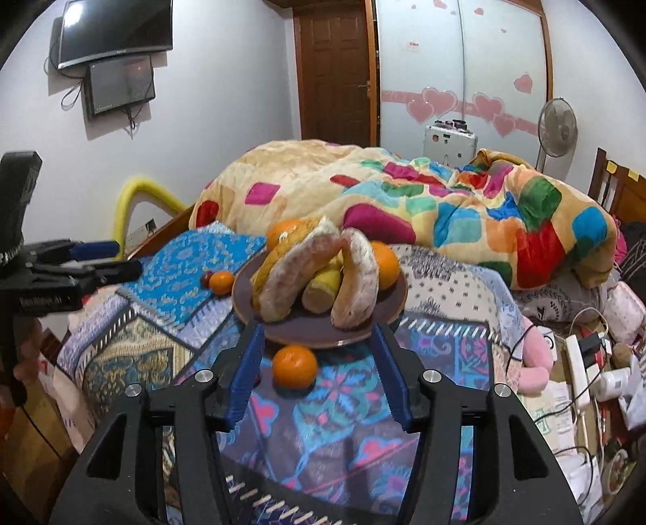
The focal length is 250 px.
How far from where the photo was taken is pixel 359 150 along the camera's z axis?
94.4cm

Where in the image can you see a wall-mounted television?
(114, 30)

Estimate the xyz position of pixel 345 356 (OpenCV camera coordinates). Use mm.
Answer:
(27, 80, 214)

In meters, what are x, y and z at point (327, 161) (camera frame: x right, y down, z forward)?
(0.043, -0.390, 0.859)

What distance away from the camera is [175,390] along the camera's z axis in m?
0.064

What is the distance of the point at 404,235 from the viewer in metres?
0.468

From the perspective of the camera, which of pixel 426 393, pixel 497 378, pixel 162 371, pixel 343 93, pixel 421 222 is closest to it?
pixel 426 393

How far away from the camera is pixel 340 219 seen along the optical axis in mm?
509

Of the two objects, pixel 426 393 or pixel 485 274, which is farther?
pixel 485 274

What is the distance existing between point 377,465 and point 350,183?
0.646 m

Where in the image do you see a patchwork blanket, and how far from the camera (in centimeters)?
[403, 193], 62.9 centimeters

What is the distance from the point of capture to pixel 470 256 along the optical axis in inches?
17.53

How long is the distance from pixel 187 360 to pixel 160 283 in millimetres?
164

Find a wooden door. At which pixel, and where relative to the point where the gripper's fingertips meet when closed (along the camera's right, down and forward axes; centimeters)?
(335, 69), offset (20.2, -210.5, 186.2)

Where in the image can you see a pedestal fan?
(559,127)

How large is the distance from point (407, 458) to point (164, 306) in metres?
0.313

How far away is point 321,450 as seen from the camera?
145 mm

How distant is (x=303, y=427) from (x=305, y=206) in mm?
504

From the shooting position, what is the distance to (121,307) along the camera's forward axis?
272mm

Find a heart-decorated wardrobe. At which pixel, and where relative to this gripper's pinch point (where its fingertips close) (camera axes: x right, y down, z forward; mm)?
(456, 81), offset (1065, -1454, 1142)

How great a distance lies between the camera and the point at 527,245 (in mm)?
411

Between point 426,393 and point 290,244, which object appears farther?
point 290,244
